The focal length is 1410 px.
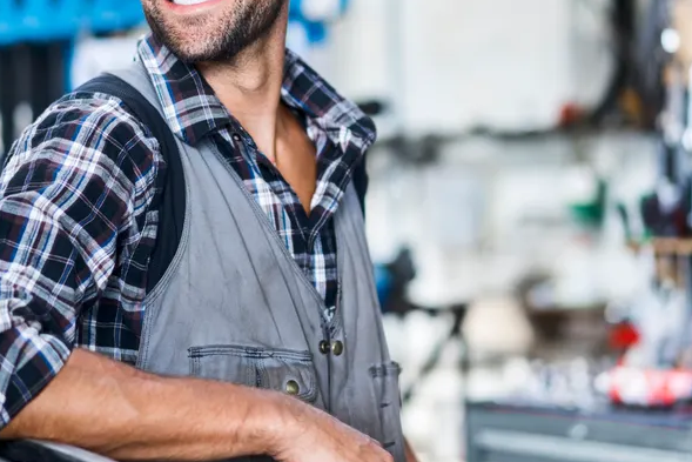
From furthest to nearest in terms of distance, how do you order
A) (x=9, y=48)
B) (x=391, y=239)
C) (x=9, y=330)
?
(x=391, y=239)
(x=9, y=48)
(x=9, y=330)

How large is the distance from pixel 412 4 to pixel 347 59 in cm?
69

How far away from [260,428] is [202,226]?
0.25m

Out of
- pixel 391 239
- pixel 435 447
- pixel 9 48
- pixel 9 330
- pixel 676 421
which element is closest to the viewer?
pixel 9 330

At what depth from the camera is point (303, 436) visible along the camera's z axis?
131 centimetres

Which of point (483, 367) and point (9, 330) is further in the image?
point (483, 367)

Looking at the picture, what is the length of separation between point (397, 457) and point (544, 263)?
20.2 ft

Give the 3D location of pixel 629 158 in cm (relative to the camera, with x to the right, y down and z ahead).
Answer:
(150, -39, 748)

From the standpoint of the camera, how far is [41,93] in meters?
5.07

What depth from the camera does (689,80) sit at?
3.50 m

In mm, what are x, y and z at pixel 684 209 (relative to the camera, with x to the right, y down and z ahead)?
(855, -54, 3575)

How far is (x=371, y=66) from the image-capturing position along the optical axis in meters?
8.93

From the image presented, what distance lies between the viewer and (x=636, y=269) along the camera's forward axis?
7241 millimetres

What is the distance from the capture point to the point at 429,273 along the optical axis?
8.27 metres

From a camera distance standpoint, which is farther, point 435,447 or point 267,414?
point 435,447

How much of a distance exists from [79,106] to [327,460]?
414 mm

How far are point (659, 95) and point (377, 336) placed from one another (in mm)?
2225

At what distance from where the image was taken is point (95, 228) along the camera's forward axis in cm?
128

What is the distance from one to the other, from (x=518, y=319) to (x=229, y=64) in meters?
6.06

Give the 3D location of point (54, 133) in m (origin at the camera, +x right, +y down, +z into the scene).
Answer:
(-0.28, -0.09, 1.33)

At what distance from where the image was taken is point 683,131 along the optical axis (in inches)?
139

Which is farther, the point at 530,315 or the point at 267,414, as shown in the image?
the point at 530,315

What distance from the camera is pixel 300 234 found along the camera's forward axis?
5.19 ft
